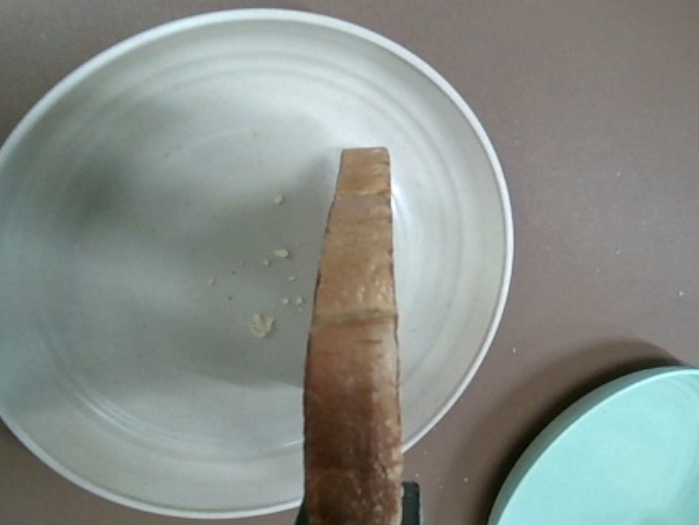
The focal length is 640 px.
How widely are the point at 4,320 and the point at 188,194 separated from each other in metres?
0.070

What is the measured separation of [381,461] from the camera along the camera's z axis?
0.121 meters

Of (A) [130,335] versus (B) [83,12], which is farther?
(A) [130,335]

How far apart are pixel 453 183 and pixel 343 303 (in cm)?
13.5

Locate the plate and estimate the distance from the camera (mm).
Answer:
[115,303], 233 mm

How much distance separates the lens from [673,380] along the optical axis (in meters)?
0.355

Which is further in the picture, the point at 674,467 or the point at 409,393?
the point at 674,467

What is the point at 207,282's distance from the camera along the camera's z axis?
244mm

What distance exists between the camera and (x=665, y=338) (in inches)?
14.23

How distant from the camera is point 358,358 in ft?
0.412

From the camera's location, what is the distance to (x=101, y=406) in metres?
0.242

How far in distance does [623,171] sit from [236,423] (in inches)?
8.49

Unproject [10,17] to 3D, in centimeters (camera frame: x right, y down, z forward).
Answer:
(-10.1, -7.3, 20.1)

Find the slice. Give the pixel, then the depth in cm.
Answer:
[355,355], 12.6 cm

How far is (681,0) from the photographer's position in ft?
0.922

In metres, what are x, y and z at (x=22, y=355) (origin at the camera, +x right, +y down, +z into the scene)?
(-0.107, 0.031, 0.219)

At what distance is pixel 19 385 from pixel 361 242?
0.133 m

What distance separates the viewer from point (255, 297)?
253mm
